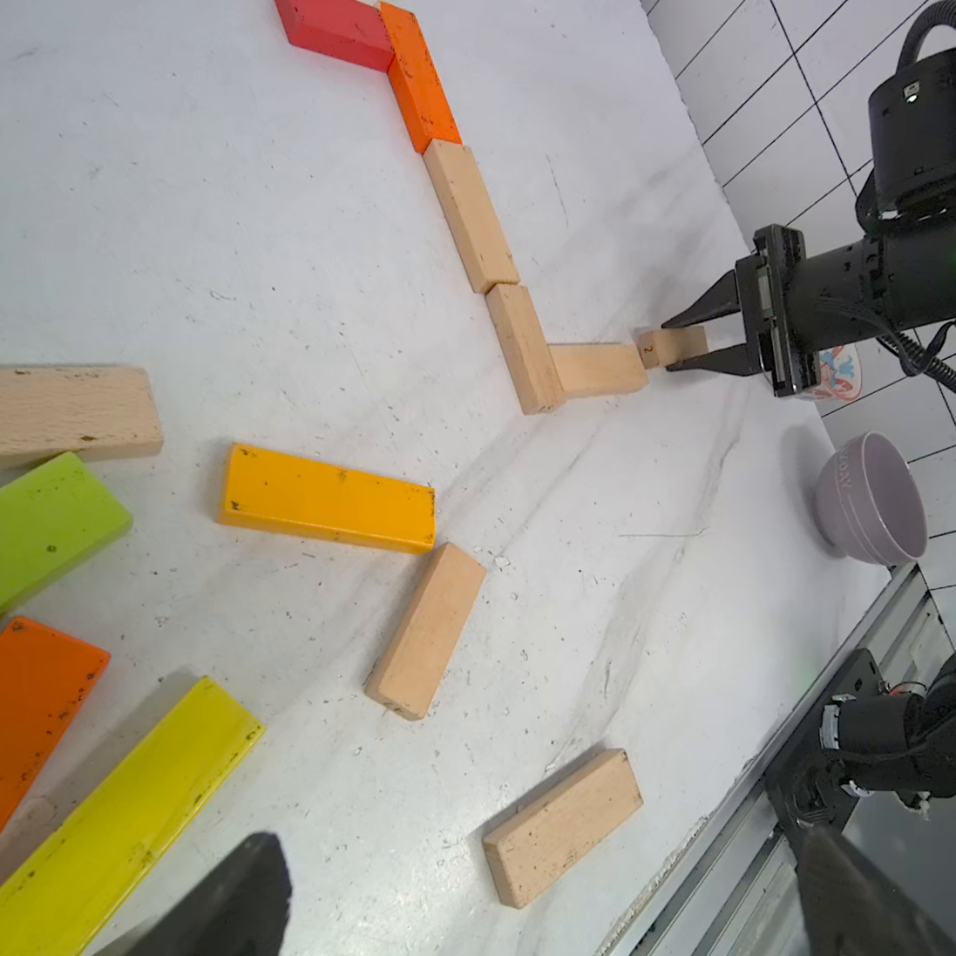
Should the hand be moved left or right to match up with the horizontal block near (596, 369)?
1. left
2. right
2.
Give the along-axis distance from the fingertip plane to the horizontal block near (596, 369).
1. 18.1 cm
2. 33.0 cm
2.
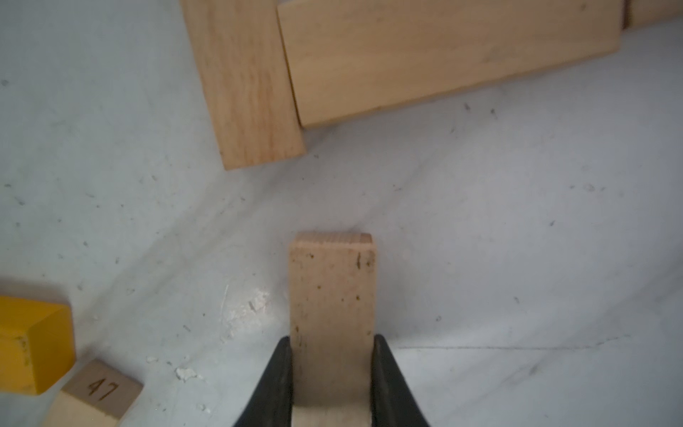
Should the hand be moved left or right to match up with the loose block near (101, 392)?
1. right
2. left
2.
